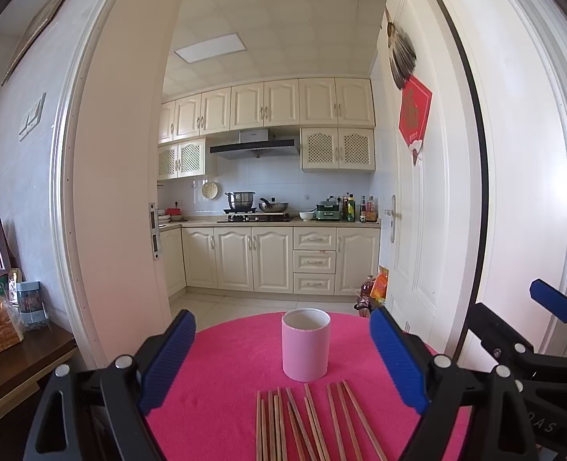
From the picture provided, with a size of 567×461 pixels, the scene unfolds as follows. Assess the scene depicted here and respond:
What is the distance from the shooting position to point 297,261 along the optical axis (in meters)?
2.30

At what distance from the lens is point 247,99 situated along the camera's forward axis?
2.32 meters

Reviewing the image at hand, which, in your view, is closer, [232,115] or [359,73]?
[359,73]

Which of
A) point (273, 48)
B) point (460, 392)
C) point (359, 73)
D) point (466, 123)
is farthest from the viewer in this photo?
point (359, 73)

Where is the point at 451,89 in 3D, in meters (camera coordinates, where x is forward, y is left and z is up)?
(0.446, -0.440, 0.380)

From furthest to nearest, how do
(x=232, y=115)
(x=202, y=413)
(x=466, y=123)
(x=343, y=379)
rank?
1. (x=232, y=115)
2. (x=466, y=123)
3. (x=343, y=379)
4. (x=202, y=413)

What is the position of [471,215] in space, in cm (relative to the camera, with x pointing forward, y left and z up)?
(44.9, -44.4, 4.5)

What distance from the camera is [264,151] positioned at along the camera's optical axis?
8.204ft

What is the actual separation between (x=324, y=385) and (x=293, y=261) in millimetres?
1968

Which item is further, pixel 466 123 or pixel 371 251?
pixel 371 251

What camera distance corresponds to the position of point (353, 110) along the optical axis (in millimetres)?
2162

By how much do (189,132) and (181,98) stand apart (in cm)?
49.2

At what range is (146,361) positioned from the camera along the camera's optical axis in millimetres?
70

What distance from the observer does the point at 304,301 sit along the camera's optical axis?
231.1 cm

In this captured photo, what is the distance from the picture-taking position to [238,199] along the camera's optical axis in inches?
100.83

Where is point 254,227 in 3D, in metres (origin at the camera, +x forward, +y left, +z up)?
(2.332, 0.277, 0.029)

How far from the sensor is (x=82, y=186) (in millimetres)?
326

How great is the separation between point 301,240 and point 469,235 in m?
1.83

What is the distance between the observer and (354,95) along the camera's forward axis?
2.13 meters

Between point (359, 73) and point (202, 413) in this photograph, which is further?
point (359, 73)

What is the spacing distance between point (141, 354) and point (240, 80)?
2.80 meters

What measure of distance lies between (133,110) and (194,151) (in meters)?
2.36

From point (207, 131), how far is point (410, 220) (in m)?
2.30
